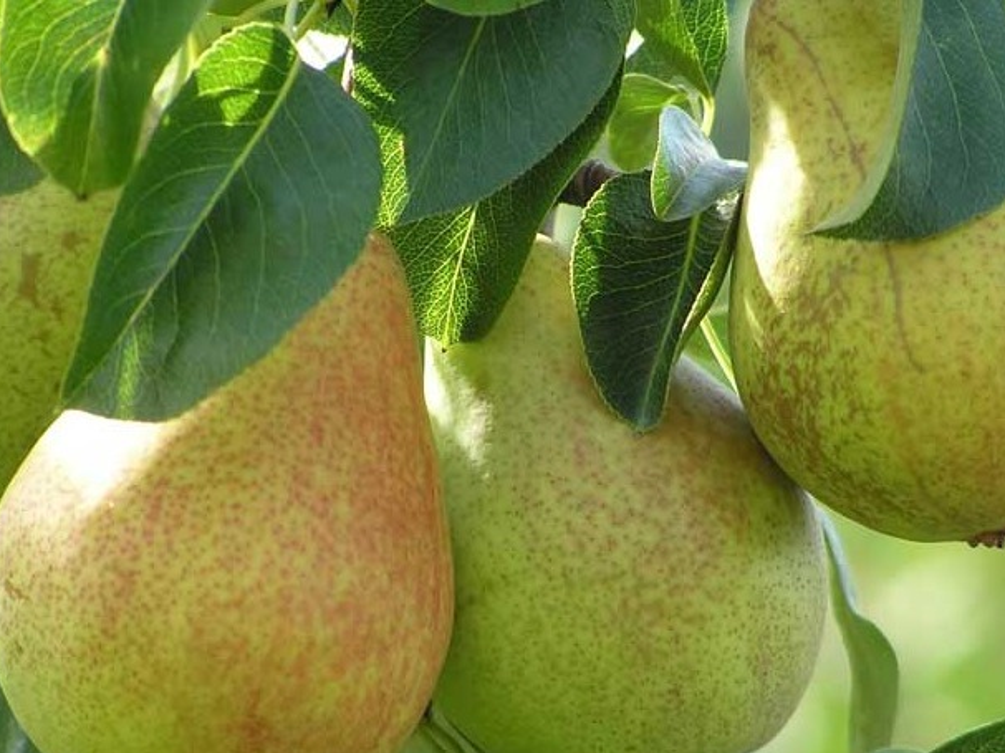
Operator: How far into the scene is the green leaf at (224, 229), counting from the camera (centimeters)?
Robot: Its depth is about 49.6 cm.
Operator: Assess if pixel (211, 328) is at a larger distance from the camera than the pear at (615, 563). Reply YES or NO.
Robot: NO
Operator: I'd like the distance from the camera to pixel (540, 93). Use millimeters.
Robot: Roughly 531 mm.
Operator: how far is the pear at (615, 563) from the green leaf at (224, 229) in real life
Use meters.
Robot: About 0.104 m.
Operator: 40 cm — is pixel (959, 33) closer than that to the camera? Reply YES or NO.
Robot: NO
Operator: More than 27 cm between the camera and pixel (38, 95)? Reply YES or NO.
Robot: YES
